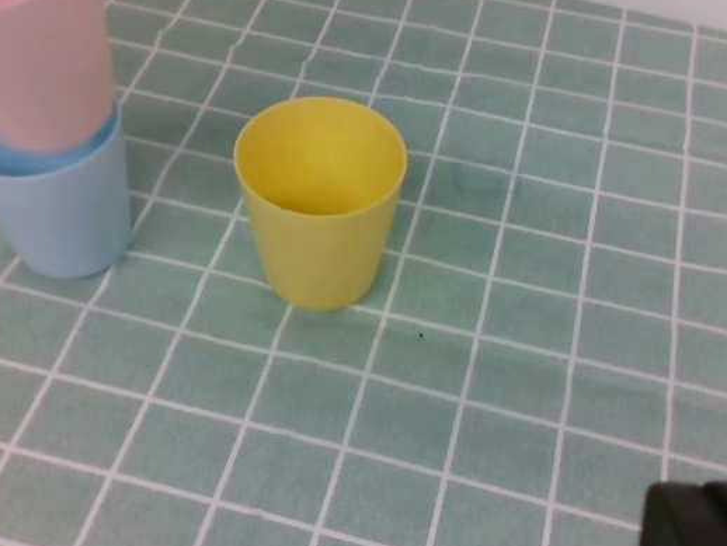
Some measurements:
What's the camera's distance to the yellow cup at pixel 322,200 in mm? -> I'd estimate 449 millimeters.
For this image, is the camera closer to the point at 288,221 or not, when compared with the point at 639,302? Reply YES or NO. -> YES
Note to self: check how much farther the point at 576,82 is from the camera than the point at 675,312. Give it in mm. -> I'd say 109 millimeters.
